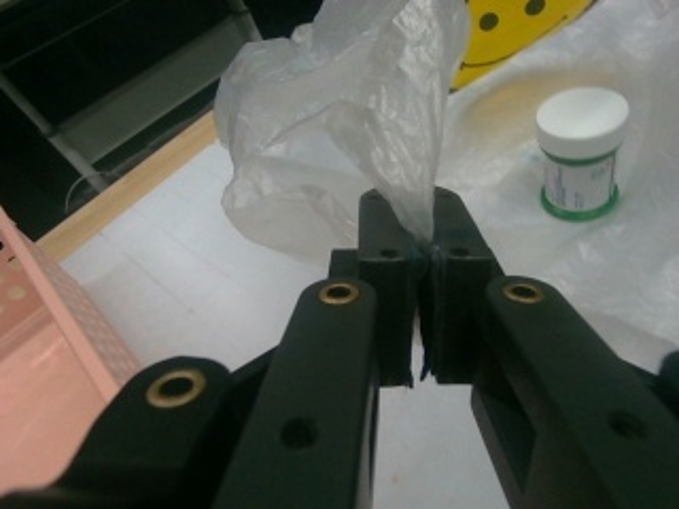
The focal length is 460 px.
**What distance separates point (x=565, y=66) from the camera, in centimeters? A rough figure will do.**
~32 cm

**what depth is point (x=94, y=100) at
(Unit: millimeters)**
~1521 mm

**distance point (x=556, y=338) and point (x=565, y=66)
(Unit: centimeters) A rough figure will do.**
~32 cm

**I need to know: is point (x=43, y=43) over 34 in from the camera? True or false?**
True

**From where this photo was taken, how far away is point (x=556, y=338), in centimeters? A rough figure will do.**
~6 cm

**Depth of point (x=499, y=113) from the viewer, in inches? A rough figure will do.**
~12 in

